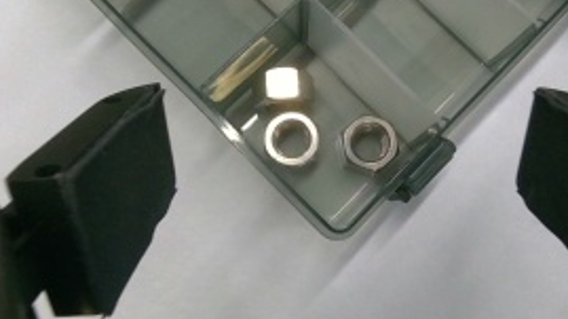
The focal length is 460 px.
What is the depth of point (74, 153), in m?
0.071
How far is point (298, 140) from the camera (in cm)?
18.5
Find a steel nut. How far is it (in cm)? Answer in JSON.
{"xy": [286, 87], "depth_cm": 17.4}
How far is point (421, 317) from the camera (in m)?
0.176
